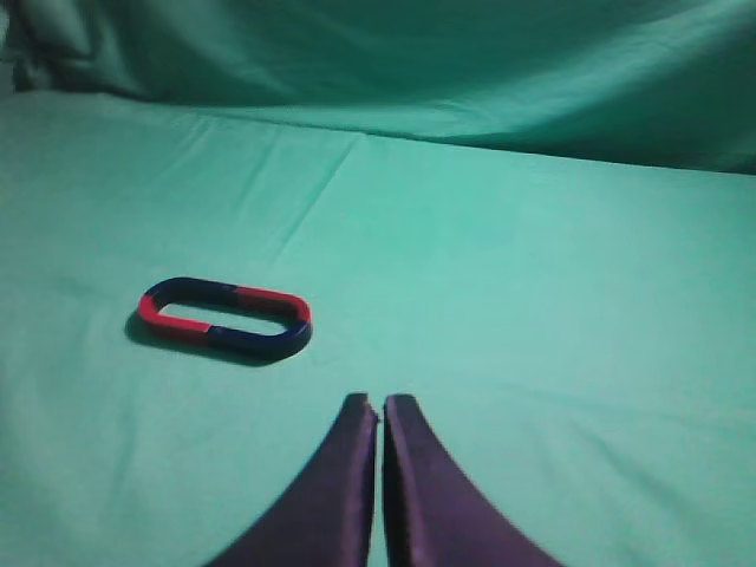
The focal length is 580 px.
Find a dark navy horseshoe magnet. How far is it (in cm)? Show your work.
Position in the image: (287, 307)
Edge pixels: (141, 299), (311, 333)
Size in the image = √((311 - 141)² + (333 - 299)²) = 173 px
True size ≈ 15.4 cm
Distance = focal length × true size / size in the image = 580 × 15.4 / 173 = 51.6 cm
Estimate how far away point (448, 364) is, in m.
0.460
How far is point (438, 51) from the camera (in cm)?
66.4
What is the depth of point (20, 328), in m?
0.506
